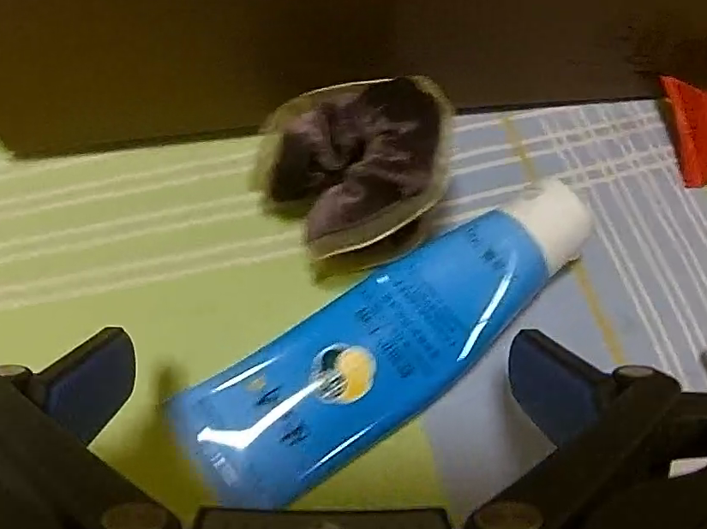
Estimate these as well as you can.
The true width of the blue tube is 1.7 inches.
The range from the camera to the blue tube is 6.9 inches.
